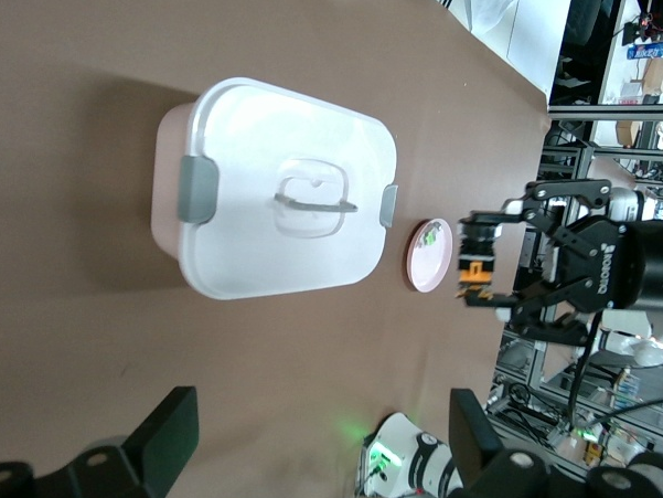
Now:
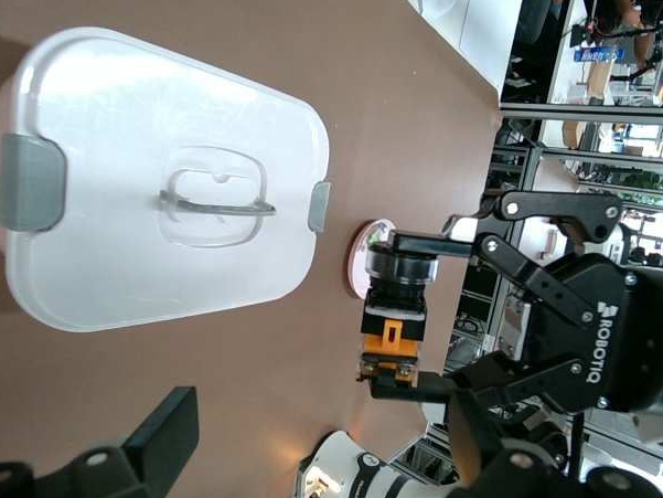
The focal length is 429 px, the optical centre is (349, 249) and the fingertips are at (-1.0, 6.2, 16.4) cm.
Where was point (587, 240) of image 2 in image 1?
[592, 207]
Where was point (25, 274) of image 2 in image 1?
[192, 254]
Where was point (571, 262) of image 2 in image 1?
[583, 221]
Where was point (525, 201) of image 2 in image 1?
[550, 188]
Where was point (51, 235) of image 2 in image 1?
[208, 226]
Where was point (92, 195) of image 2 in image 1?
[233, 197]
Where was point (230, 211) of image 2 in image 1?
[323, 209]
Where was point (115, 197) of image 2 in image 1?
[246, 198]
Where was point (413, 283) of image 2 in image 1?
[485, 240]
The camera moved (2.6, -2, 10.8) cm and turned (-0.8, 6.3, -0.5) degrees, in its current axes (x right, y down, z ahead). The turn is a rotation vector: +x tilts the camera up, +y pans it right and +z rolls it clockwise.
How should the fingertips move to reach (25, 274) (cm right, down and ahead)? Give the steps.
Match in image 1: (192, 254)
Lens distortion: small
Corrected for the turn = (192, 254) rotated by (0.8, -6.3, 0.5) degrees = (136, 246)
Parallax in x = 136 − 25 = 111 px
Pixels from centre = 136 − 349 = -213 px
Depth = (focal length × move right − pixels from centre × move ahead) / parallax = (429 × 2.6 − (-213) × 10.8) / 111 = (1115.4 − (-2300.4)) / 111 = 3415.8 / 111 = 30.8 cm
Right of the camera ≈ -23.6 cm
Down from the camera ≈ 1.8 cm
From the fingertips = (right, down, depth) − fingertips = (-23.6, 1.8, 30.8) − (-1.0, 6.2, 16.4) = (-22.6, -4.4, 14.4) cm
Between the fingers? no
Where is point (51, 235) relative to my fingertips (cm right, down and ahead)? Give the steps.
Match in image 1: (208, 226)
Lens distortion: small
Corrected for the turn = (208, 226) rotated by (0.8, -6.3, 0.5) degrees = (154, 217)
Parallax in x = 154 − 51 = 103 px
Pixels from centre = 154 − 349 = -195 px
Depth = (focal length × move right − pixels from centre × move ahead) / parallax = (429 × 2.6 − (-195) × 10.8) / 103 = (1115.4 − (-2106)) / 103 = 3221.4 / 103 = 31.3 cm
Right of the camera ≈ -22.0 cm
Down from the camera ≈ -1.0 cm
From the fingertips = (right, down, depth) − fingertips = (-22.0, -1.0, 31.3) − (-1.0, 6.2, 16.4) = (-21.0, -7.2, 14.9) cm
Between the fingers? no
